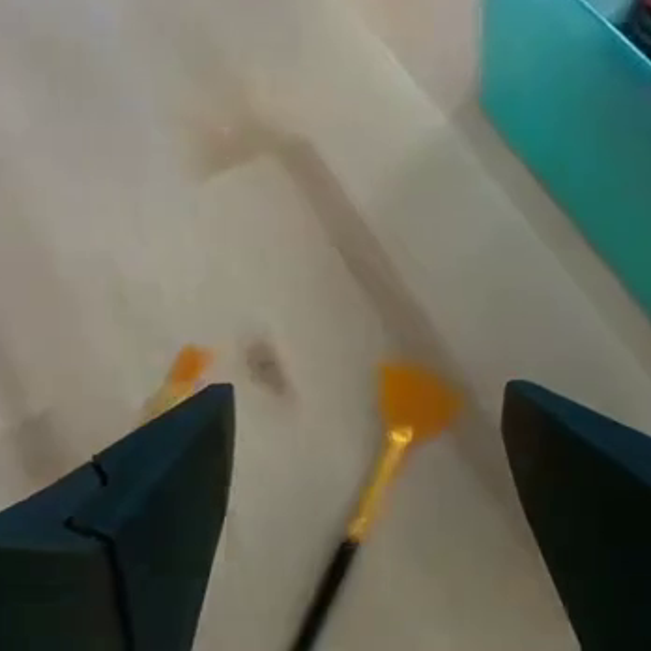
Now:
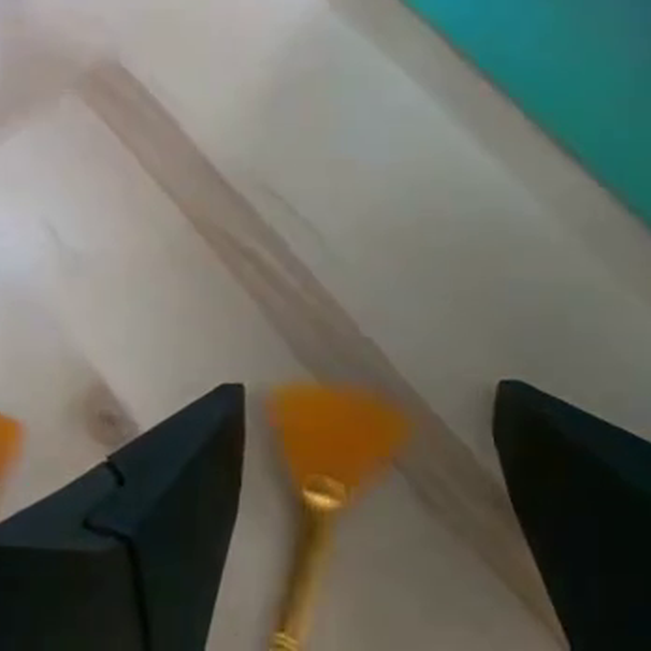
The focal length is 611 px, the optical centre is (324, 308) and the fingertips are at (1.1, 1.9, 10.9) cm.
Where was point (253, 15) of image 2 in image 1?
[400, 123]
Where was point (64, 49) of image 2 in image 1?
[271, 127]
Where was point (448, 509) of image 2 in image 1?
[477, 461]
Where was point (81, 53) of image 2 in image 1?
[282, 131]
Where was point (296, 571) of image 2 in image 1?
[371, 480]
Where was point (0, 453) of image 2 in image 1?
[194, 367]
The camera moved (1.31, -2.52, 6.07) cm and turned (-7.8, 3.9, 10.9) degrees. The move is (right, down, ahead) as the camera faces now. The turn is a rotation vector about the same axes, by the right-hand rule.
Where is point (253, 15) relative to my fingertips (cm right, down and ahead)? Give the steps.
In image 1: (400, 123)
Lens distortion: small
Corrected for the turn = (400, 123) rotated by (7.8, -3.9, -10.9) degrees = (315, 21)
Disparity in x = 315 - 253 = 62 px
Pixels from centre = 315 - 324 = -9 px
Depth = (focal length · move right - pixels from centre · move ahead) / disparity = (611 · 1.31 - (-9) · 6.07) / 62 = (800.41 - (-54.63)) / 62 = 855.04 / 62 = 13.8 cm
Right of the camera = (x - centre x) · depth / focal length = (253 - 324) · 13.8 / 611 = -1.6 cm
Down from the camera = (y - centre y) · depth / focal length = (15 - 308) · 13.8 / 611 = -6.6 cm
Offset = (right, down, depth) - fingertips = (-1.6, -6.6, 13.8) - (1.1, 1.9, 10.9) = (-2.7, -8.5, 2.9) cm
Is that point where the fingertips would close? no
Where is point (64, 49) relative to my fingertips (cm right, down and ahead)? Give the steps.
In image 1: (271, 127)
Lens distortion: small
Corrected for the turn = (271, 127) rotated by (7.8, -3.9, -10.9) degrees = (181, 49)
Disparity in x = 181 - 64 = 117 px
Pixels from centre = 181 - 324 = -143 px
Depth = (focal length · move right - pixels from centre · move ahead) / disparity = (611 · 1.31 - (-143) · 6.07) / 117 = (800.41 - (-868.01)) / 117 = 1668.42 / 117 = 14.3 cm
Right of the camera = (x - centre x) · depth / focal length = (64 - 324) · 14.3 / 611 = -6.1 cm
Down from the camera = (y - centre y) · depth / focal length = (49 - 308) · 14.3 / 611 = -6.1 cm
Offset = (right, down, depth) - fingertips = (-6.1, -6.1, 14.3) - (1.1, 1.9, 10.9) = (-7.2, -8.0, 3.4) cm
Is that point where the fingertips would close? no
